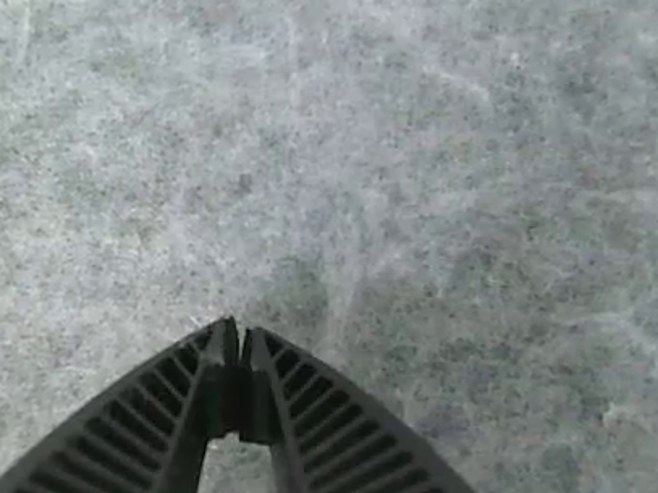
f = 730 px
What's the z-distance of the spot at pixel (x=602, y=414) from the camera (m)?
0.134 metres, roughly.
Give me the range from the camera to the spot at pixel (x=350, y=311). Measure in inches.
It's roughly 5.6 inches from the lens.
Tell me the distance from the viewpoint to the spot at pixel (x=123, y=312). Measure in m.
Close to 0.146 metres.
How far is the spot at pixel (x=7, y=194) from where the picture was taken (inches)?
Roughly 6.0 inches from the viewpoint.
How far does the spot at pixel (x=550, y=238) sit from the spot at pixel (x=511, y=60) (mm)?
38 millimetres or so.
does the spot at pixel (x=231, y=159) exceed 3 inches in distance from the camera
Yes.
